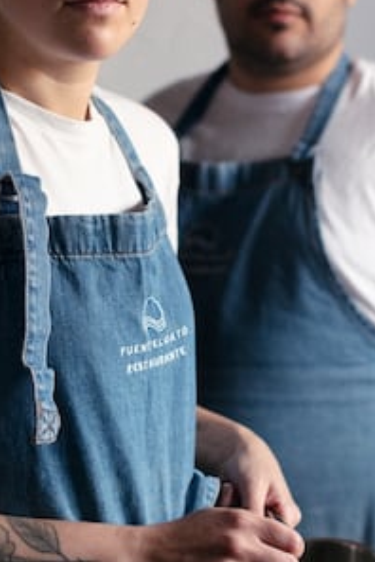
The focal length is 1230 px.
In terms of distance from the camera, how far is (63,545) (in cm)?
96

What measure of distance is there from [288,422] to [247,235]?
0.24 meters

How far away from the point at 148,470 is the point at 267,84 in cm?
75

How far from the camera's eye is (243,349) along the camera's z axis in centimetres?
152

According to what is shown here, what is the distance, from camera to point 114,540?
0.97 meters

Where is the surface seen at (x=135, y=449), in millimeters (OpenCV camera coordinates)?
(-44, 143, 1053)

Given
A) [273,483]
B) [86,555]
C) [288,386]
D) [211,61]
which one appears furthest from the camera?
[211,61]

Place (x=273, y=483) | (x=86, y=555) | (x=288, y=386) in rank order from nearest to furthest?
(x=86, y=555) < (x=273, y=483) < (x=288, y=386)

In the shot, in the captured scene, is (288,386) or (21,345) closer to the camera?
(21,345)

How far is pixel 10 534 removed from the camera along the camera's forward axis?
37.8 inches

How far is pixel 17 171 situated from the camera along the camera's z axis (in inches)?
39.0

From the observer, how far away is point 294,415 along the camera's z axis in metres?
1.52

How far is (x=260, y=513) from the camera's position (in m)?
1.13

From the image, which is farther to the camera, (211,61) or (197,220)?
(211,61)

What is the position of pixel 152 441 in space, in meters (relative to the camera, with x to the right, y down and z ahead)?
(-0.03, 0.14, 1.08)

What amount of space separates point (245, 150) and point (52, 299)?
2.24 ft

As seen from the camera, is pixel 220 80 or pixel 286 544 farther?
pixel 220 80

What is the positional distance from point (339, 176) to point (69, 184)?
0.57m

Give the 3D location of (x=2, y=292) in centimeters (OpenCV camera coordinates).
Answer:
(-15, 1, 97)

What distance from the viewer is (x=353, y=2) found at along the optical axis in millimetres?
1893

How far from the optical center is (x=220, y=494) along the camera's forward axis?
1.18 metres

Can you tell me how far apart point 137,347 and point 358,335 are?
0.55 metres

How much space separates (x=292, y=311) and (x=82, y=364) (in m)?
0.55
